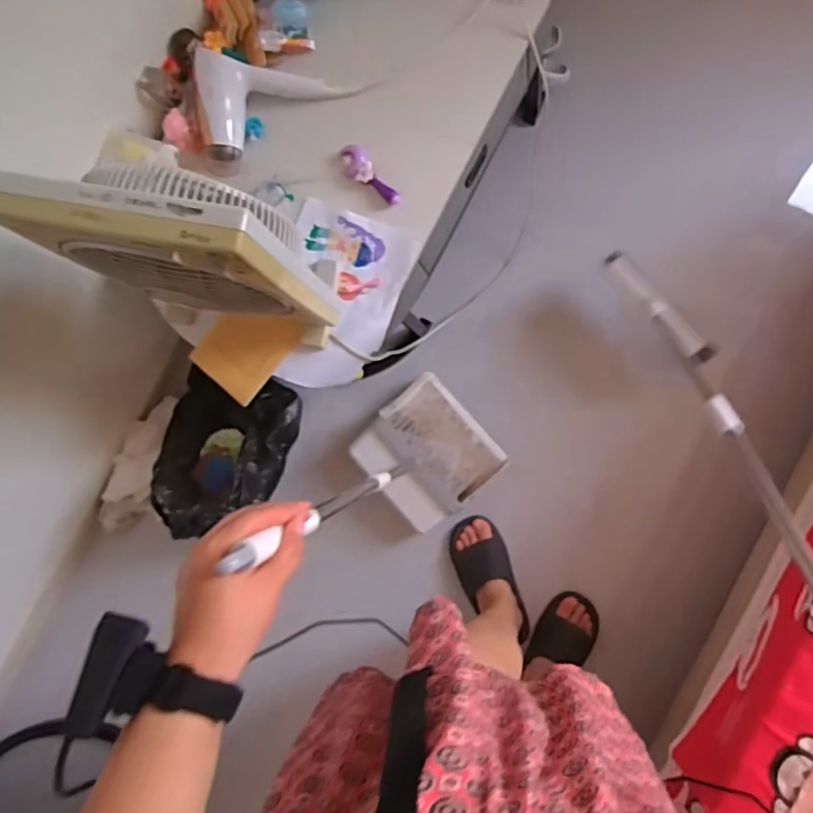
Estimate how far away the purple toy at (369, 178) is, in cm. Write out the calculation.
Edge pixels: (342, 148), (391, 206)
Real size ≈ 12.3 cm
Size in pixels = √((391 - 342)² + (206 - 148)²) = 76 px
Focal length ≈ 610 px
Depth = focal length · real size / size in pixels = 610 · 12.3 / 76 = 98.7 cm
